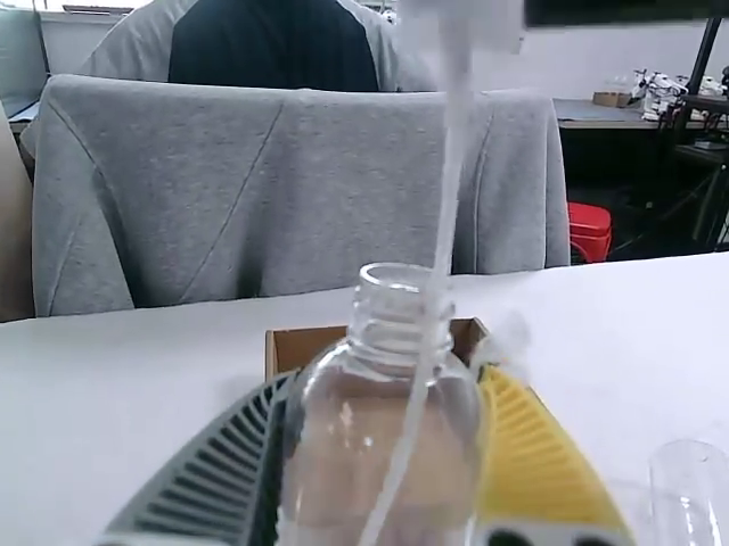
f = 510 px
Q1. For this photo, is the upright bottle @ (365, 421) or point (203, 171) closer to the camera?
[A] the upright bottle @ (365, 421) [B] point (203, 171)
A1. A

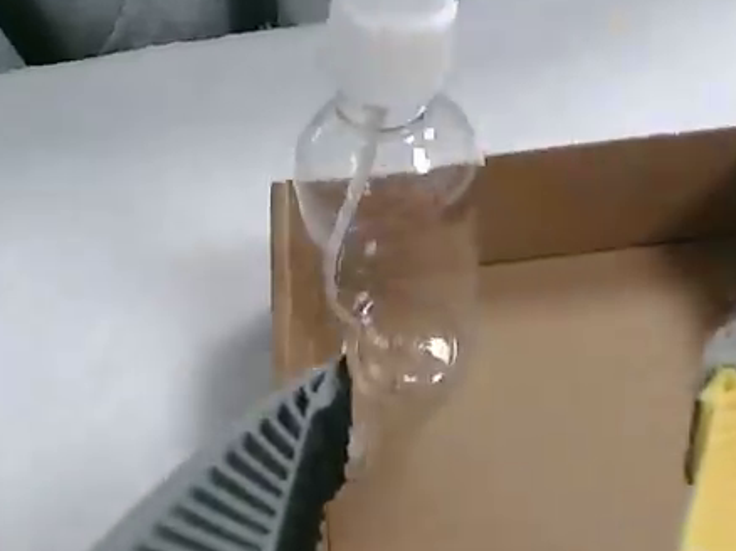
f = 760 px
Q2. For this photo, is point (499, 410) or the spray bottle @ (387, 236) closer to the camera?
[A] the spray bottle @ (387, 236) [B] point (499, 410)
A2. A

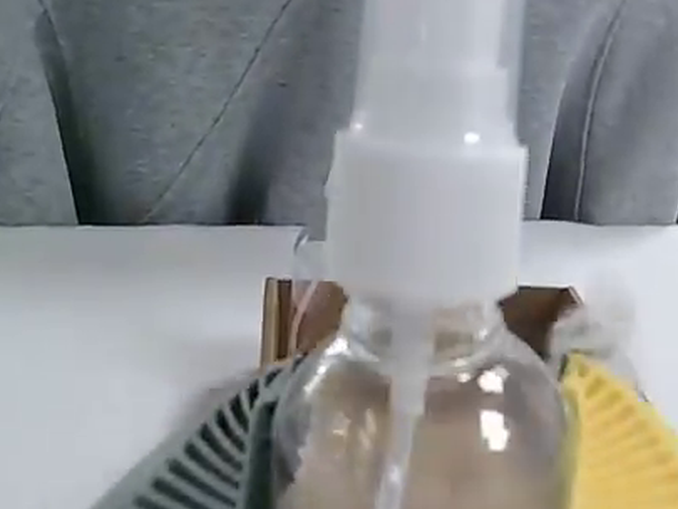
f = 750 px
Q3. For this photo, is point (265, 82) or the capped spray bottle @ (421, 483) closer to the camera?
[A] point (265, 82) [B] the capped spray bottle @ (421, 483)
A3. B

